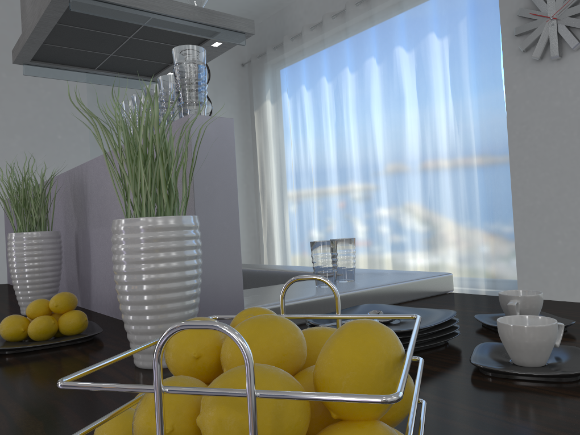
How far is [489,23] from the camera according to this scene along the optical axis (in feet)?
11.8

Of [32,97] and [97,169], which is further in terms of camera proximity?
[32,97]

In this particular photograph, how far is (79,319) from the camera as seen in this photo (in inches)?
41.3

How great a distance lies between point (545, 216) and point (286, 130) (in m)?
3.01

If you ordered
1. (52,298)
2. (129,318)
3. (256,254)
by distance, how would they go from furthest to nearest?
(256,254), (52,298), (129,318)

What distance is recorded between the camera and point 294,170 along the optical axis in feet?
17.7

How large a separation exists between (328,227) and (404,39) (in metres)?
1.89

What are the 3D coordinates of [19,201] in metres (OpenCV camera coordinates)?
(-0.78, -0.05, 1.45)

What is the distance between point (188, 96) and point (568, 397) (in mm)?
837

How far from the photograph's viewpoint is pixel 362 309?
101 cm

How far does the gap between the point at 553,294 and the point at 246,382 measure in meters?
3.50

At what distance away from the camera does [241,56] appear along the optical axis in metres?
6.17

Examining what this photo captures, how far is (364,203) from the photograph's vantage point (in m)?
4.61

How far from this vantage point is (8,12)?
385cm

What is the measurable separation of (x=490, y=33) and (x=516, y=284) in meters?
1.79

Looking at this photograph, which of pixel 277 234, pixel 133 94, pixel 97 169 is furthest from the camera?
pixel 277 234

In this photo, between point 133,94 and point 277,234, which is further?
point 277,234

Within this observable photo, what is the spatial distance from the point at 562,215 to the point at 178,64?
293 centimetres

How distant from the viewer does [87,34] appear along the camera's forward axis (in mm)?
2401

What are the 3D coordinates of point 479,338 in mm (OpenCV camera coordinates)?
(336, 215, 897)

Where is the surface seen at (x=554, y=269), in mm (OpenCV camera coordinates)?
(1703, 337, 3245)

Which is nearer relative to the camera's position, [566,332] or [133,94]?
[566,332]

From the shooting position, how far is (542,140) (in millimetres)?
3274
